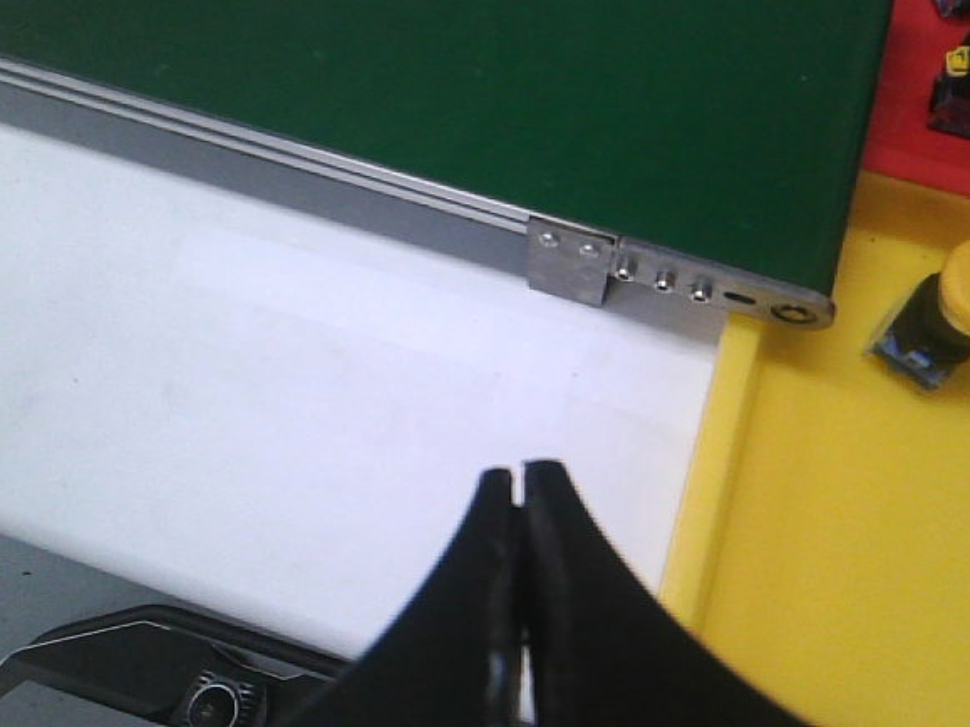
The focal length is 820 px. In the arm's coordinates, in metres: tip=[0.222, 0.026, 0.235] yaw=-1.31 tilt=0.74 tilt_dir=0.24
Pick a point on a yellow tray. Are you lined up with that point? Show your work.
Yellow tray: pixel (856, 578)
Spot straight below the gripper: (528, 601)
Error right in the picture ≈ 0.127 m
Error up in the picture ≈ 0.006 m
Picture right, in the arm's axes = (cos(yaw), sin(yaw)) = (cos(-1.31), sin(-1.31)) = (0.258, -0.966)
Picture up, in the arm's axes = (-sin(yaw), cos(yaw)) = (0.966, 0.258)
Move = error right × picture right + error up × picture up = 0.127 × (0.258, -0.966) + 0.006 × (0.966, 0.258) = (0.039, -0.121) m
New position = tip + move = (0.222, 0.026) + (0.039, -0.121) = (0.261, -0.095) m
Length of the move = √(0.039² + (-0.121)²) = 0.127 m
Lined up (within 0.02 m)? 0.127 ≥ 0.02, so no
